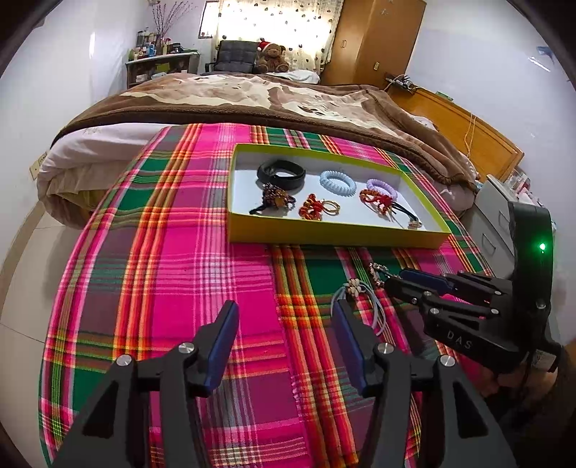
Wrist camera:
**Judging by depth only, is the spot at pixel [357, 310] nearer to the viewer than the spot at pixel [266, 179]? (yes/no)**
yes

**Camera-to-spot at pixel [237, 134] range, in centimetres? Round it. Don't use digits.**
thirty-six centimetres

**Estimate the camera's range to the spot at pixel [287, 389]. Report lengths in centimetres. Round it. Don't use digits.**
twelve centimetres

